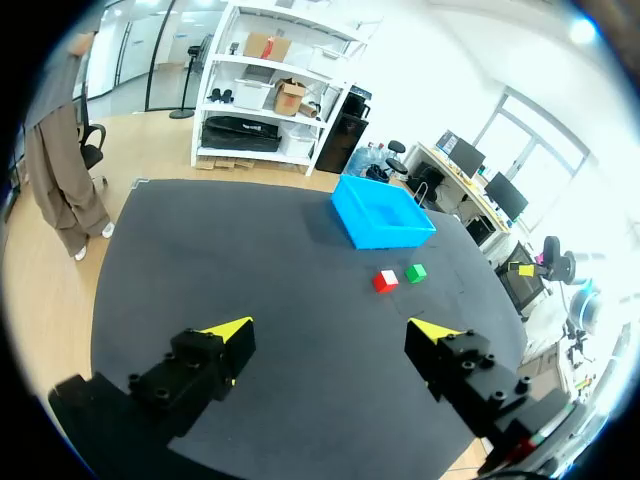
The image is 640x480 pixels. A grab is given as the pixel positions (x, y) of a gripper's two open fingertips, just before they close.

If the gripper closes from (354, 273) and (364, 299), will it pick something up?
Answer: No

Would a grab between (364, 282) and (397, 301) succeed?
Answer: No

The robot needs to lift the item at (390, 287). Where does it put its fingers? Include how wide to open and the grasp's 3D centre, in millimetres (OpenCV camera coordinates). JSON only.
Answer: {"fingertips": [[366, 276], [397, 296]], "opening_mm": 74, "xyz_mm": [97, 77, 373]}

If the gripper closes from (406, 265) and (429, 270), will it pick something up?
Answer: No

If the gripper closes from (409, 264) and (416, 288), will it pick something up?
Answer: Yes

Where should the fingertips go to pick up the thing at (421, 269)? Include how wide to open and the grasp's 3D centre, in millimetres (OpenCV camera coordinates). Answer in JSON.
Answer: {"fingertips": [[401, 267], [425, 284]], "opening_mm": 70, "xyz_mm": [182, 68, 428]}

